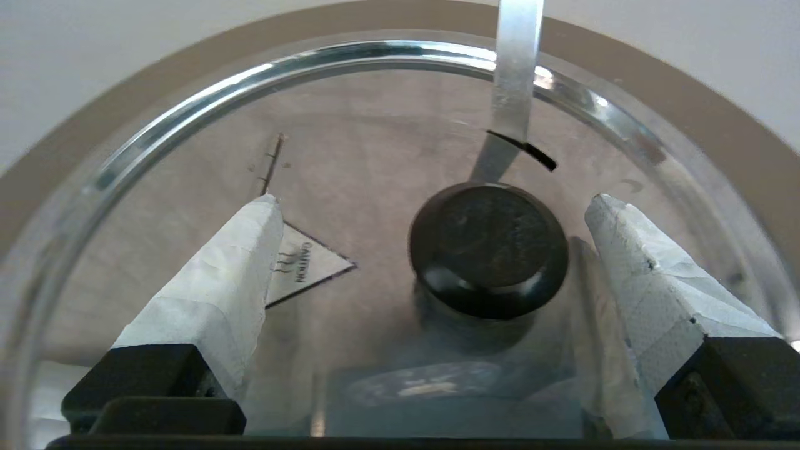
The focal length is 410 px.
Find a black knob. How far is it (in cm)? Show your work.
Pixel: (489, 247)
Endpoints: (409, 244), (569, 257)
Apparent size = sqrt((569 - 409)^2 + (257 - 244)^2) = 161 px
Real size ≈ 4.4 cm
Depth = focal length * real size / apparent size = 410 * 4.4 / 161 = 11.2 cm
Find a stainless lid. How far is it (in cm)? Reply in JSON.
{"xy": [374, 186], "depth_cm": 15.3}
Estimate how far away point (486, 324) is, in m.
0.122
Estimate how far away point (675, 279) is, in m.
0.096
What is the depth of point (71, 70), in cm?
19.8
